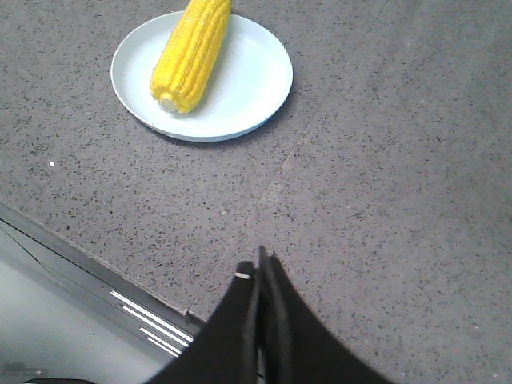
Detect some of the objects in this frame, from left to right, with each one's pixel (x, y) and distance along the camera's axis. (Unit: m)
- yellow corn cob: [180, 78]; 0.360 m
- white plate: [251, 78]; 0.430 m

